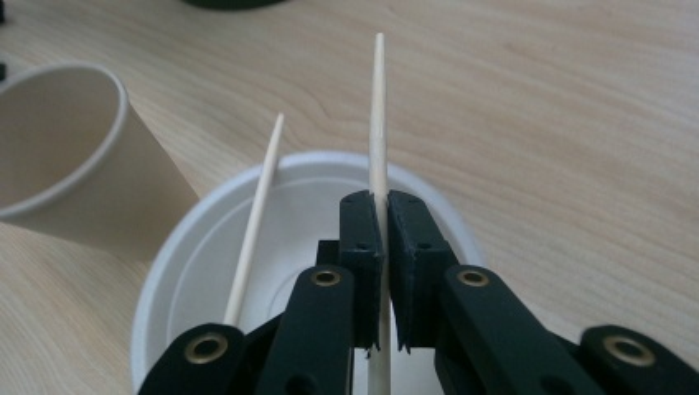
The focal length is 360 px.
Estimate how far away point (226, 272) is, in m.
0.165
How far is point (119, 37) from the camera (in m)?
0.296
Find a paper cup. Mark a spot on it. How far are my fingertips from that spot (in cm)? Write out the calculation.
Where the fingertips would meet: pixel (377, 218), depth ≈ 11.2 cm
Paper cup: pixel (66, 157), depth ≈ 17.8 cm
Ahead = object depth - fingertip depth = 17.8 - 11.2 = 6.6 cm
Right of the fingertips ≈ -15.0 cm
Down from the fingertips ≈ -2.7 cm
Distance = sqrt(ahead^2 + right^2 + down^2) = sqrt(6.6^2 + (-15.0)^2 + (-2.7)^2) = 16.6 cm
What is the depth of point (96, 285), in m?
0.195
